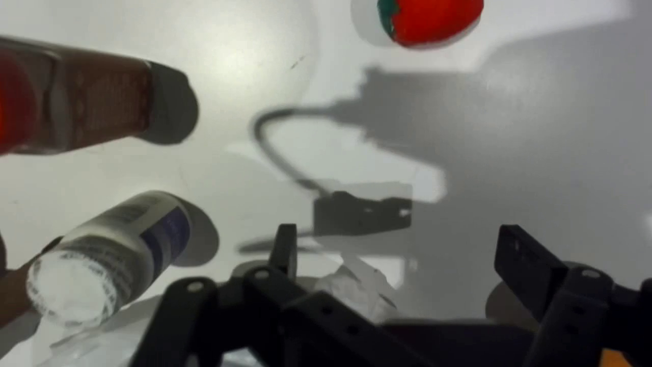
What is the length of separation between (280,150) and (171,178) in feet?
0.237

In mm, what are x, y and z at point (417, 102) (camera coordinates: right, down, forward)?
(53, -49, 221)

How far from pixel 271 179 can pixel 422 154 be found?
3.73 inches

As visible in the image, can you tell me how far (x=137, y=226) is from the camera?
0.624 feet

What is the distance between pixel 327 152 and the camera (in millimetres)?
230

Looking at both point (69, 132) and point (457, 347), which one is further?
point (69, 132)

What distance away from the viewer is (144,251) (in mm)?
185

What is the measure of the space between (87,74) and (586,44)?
0.253m

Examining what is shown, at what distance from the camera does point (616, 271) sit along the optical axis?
0.249m

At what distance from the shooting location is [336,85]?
0.219 metres

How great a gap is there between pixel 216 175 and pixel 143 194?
0.045 meters

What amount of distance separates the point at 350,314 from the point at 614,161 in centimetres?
22.3

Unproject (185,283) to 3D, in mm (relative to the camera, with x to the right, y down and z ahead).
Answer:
(-40, 28, 106)

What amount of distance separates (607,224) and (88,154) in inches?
13.05

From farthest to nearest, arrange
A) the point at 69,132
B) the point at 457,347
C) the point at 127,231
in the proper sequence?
the point at 127,231
the point at 69,132
the point at 457,347

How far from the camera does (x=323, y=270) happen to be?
254 millimetres

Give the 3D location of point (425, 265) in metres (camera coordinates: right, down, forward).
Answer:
(0.066, 0.053, 0.250)

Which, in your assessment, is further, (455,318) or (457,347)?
(455,318)

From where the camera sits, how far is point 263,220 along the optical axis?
24.4 centimetres

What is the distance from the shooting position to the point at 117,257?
0.169 meters

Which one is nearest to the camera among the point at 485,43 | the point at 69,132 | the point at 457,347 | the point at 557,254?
the point at 457,347

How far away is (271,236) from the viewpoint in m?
0.247
